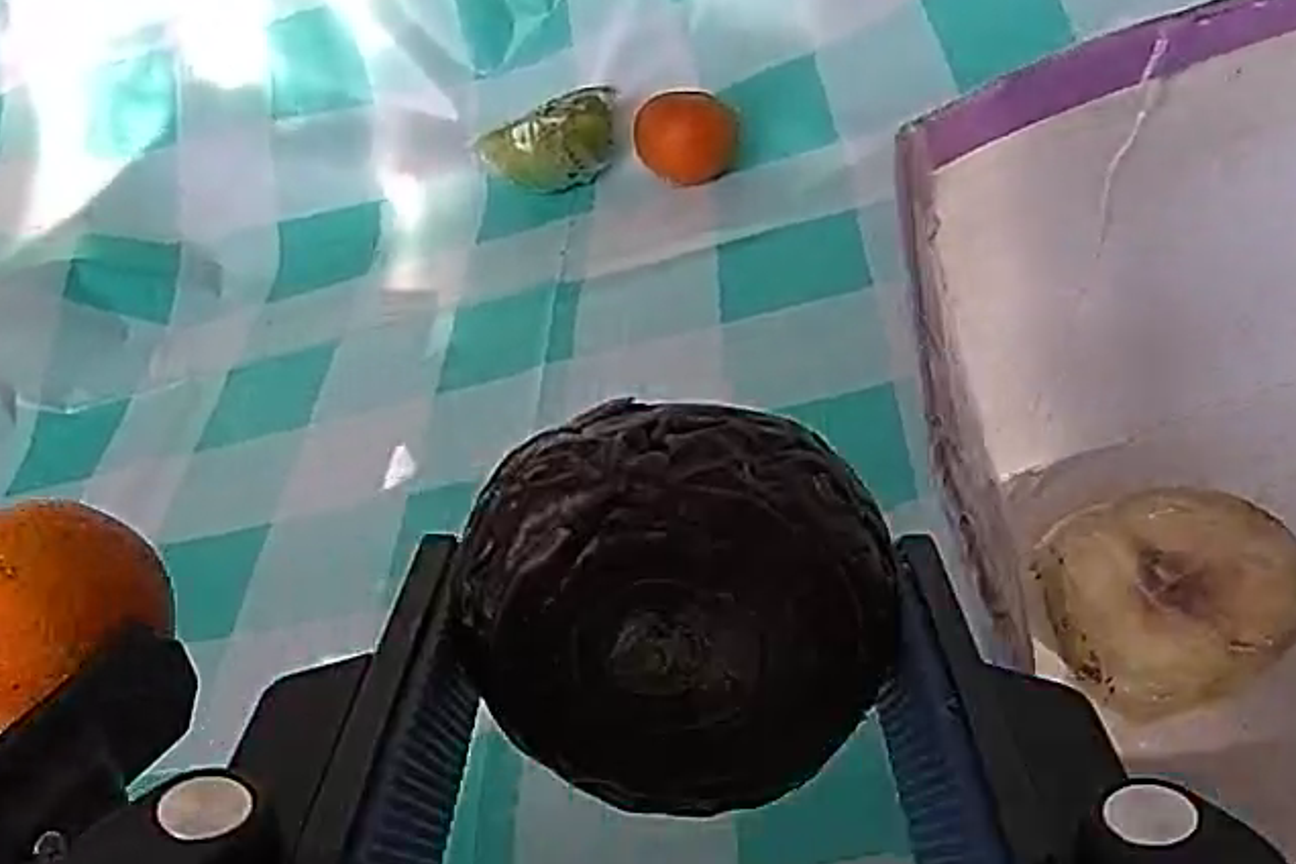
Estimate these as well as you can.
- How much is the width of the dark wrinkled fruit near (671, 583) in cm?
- about 3.8 centimetres
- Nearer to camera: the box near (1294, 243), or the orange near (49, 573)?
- the orange
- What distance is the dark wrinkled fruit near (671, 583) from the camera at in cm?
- about 10.2 centimetres
